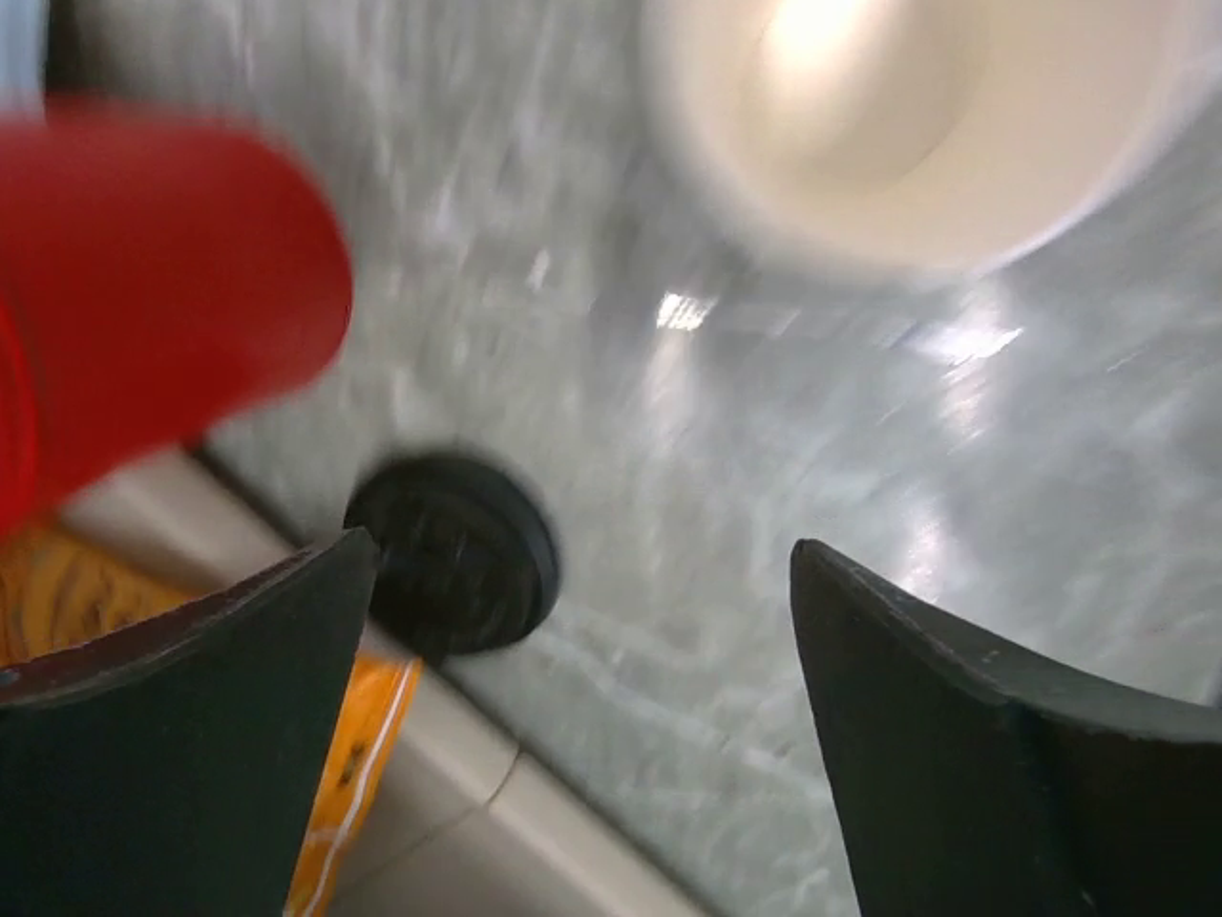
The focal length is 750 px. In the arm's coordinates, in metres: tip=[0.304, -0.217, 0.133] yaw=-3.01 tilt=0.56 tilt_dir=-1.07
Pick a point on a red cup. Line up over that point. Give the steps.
Red cup: at (176, 276)
Going straight down, the gripper lands at: (674, 390)
Offset right in the image ≈ -0.119 m
Offset up in the image ≈ 0.046 m
Image right, in the arm's axes = (cos(yaw), sin(yaw)) = (cos(-3.01), sin(-3.01)) = (-0.991, -0.131)
Image up, in the arm's axes = (-sin(yaw), cos(yaw)) = (0.131, -0.991)
Move = offset right × image right + offset up × image up = -0.119 × (-0.991, -0.131) + 0.046 × (0.131, -0.991) = (0.124, -0.030) m
Target = tip + move = (0.304, -0.217) + (0.124, -0.030) = (0.428, -0.247) m
Length of the move = √(0.124² + (-0.030)²) = 0.128 m
Lined up to begin with (within 0.02 m)? 0.128 ≥ 0.02, so no
